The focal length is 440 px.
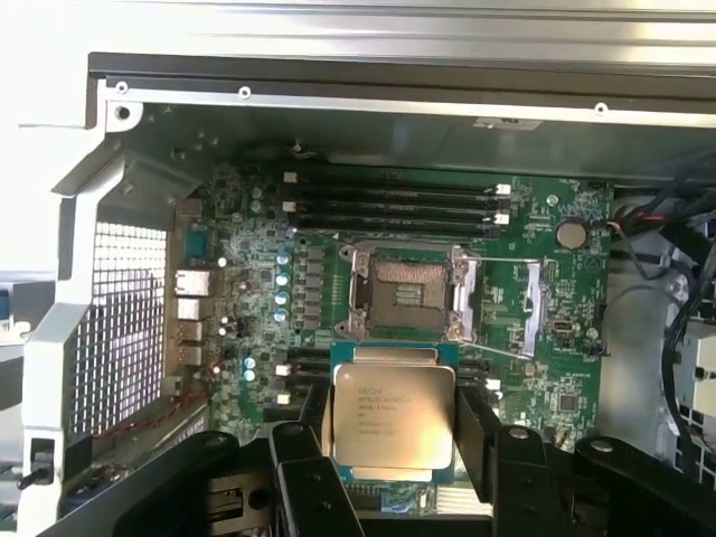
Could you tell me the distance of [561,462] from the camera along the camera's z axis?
10.0 centimetres

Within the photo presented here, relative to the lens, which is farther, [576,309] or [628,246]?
[576,309]

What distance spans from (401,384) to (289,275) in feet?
0.650

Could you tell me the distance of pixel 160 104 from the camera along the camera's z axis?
0.589 ft

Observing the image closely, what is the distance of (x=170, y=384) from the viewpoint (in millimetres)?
306

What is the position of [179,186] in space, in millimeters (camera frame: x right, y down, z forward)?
(-105, -52, 261)

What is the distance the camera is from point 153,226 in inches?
10.91

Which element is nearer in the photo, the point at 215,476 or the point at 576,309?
the point at 215,476

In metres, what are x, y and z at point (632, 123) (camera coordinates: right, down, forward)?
(0.109, -0.059, 0.172)

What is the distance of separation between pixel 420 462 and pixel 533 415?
21.7 cm

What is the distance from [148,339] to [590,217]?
31.4 cm

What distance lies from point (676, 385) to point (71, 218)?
1.149ft

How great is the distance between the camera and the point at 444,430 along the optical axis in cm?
14.2

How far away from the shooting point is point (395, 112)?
0.574 feet

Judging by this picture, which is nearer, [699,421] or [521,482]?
[521,482]

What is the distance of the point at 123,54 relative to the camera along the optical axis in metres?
0.176

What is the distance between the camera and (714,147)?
229 millimetres
